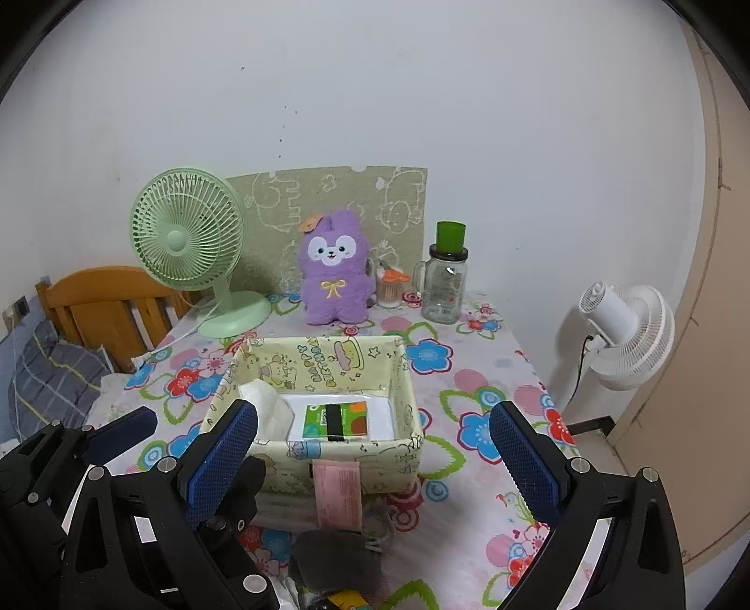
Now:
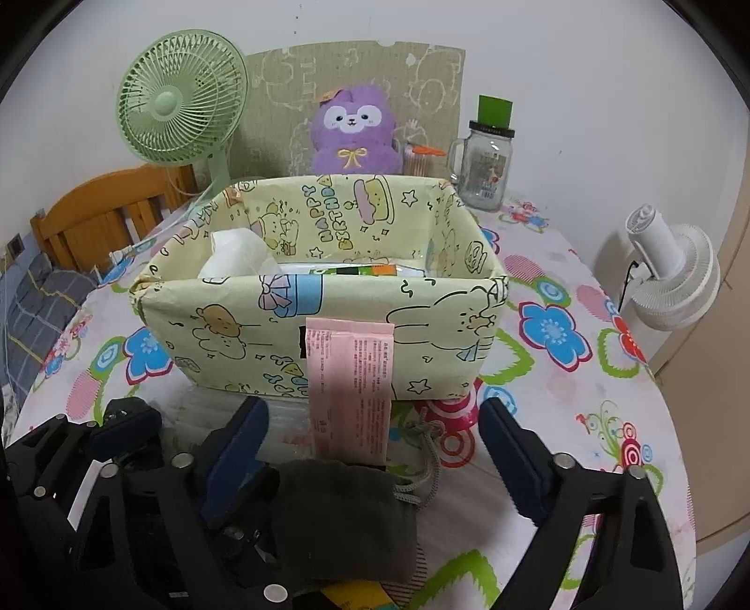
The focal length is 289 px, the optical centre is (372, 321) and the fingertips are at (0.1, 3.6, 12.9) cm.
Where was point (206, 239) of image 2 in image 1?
[235, 390]
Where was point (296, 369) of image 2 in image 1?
[306, 480]
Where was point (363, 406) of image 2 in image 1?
[346, 502]
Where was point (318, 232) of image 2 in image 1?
[311, 375]
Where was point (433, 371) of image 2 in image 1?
[386, 479]
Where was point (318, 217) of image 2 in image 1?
[309, 366]
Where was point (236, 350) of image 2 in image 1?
[270, 471]
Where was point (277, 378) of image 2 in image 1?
[294, 484]
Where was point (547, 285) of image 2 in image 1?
[488, 393]
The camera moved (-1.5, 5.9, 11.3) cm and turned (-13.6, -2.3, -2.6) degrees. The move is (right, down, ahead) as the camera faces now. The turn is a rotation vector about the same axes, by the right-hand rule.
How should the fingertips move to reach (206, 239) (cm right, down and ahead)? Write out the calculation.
Match in image 1: (235, 390)
Lens distortion: too large to triangulate
Depth by eye ≈ 18.2 cm
Right of the camera ≈ -12.3 cm
Down from the camera ≈ -6.1 cm
Offset = (right, down, depth) - fingertips = (-12.3, -6.1, 18.2) - (0.1, 3.6, 12.9) = (-12.4, -9.7, 5.3) cm
Between the fingers? no
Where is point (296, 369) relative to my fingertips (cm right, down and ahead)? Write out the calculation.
Match in image 1: (306, 480)
Lens distortion: too large to triangulate
Depth by eye ≈ 15.1 cm
Right of the camera ≈ -4.2 cm
Down from the camera ≈ 2.6 cm
Offset = (right, down, depth) - fingertips = (-4.2, 2.6, 15.1) - (0.1, 3.6, 12.9) = (-4.3, -1.0, 2.2) cm
Between the fingers? no
